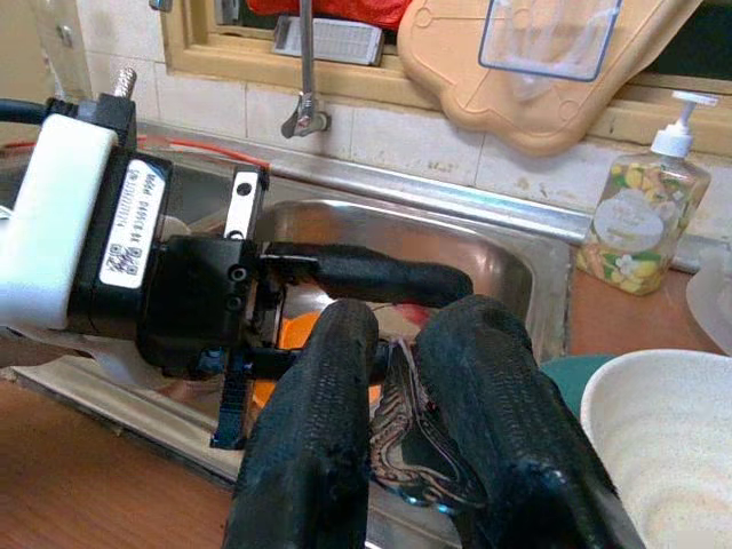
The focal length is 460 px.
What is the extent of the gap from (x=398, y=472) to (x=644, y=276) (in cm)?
45.3

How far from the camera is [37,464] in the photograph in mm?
239

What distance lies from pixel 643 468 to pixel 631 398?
0.115ft

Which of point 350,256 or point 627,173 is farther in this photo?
point 627,173

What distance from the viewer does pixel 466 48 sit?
1.822 feet

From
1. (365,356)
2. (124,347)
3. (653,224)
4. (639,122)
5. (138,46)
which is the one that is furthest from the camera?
(138,46)

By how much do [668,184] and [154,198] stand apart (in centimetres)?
44.5

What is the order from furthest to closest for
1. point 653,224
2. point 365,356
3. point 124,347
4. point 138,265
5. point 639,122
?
point 639,122 → point 653,224 → point 124,347 → point 138,265 → point 365,356

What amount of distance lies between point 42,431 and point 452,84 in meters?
0.54

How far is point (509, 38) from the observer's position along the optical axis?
49.6cm

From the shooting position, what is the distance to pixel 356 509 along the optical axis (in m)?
0.06

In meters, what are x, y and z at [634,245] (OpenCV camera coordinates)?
(0.259, -0.023, 0.441)

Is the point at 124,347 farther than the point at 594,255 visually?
No

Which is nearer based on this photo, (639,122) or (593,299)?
(593,299)

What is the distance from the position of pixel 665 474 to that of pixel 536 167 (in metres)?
0.42

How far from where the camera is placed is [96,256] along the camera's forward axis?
4.21 inches

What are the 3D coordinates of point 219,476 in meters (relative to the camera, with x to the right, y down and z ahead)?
(-0.077, 0.108, 0.239)

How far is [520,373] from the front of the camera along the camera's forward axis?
67mm

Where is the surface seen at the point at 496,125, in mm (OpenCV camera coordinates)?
(163, -179, 568)

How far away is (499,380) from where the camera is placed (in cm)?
6.7

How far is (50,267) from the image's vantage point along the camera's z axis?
0.332 ft

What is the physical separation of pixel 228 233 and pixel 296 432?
0.13m

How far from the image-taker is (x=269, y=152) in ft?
2.39
